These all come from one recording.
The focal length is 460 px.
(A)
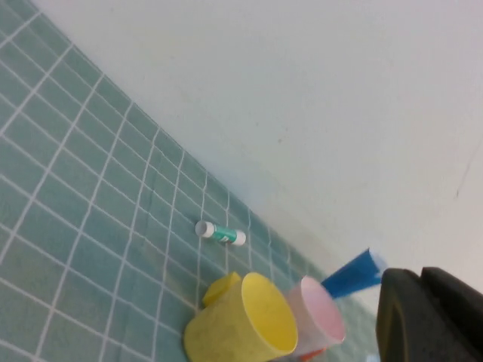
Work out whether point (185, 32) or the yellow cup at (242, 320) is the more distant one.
Point (185, 32).
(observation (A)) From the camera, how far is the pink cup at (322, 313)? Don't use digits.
Fifty-two centimetres.
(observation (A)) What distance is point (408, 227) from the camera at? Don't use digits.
Seventy-five centimetres.
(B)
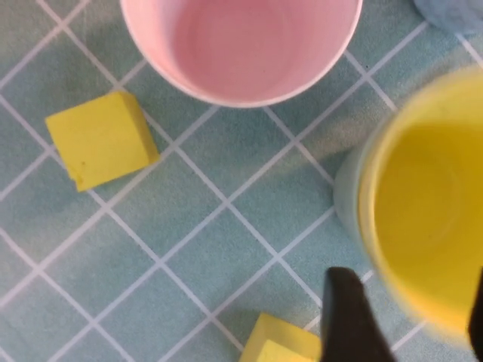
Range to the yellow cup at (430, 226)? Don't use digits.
Twenty-three centimetres.
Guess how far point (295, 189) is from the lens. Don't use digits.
Twenty-four centimetres.
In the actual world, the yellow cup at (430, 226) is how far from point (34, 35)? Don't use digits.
Twenty-two centimetres.
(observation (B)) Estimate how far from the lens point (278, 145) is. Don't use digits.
Twenty-four centimetres.
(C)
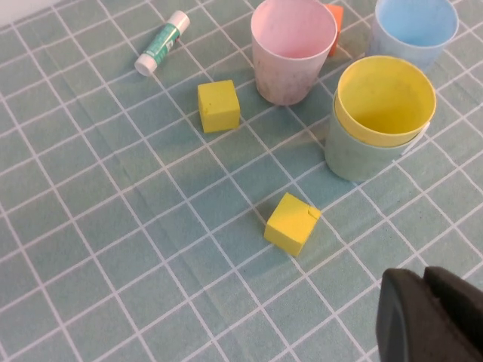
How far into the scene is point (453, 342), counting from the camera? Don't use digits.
Eight centimetres.
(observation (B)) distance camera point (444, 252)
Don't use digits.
Twenty-two centimetres.
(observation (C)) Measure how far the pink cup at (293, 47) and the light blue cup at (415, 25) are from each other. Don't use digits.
Twelve centimetres.
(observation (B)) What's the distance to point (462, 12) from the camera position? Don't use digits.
Twenty centimetres.
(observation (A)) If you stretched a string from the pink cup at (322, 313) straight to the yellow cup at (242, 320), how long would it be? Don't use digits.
Sixteen centimetres.
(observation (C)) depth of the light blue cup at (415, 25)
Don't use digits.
Forty-six centimetres.
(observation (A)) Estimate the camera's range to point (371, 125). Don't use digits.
Sixty-three centimetres.
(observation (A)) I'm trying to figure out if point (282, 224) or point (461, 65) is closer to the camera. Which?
Point (461, 65).
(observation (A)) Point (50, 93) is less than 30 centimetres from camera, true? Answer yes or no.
No.
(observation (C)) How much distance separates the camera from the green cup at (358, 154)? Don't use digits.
Thirty-eight centimetres.
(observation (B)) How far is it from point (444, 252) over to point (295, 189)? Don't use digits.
Eight centimetres.
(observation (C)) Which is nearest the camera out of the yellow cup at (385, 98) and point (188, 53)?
The yellow cup at (385, 98).
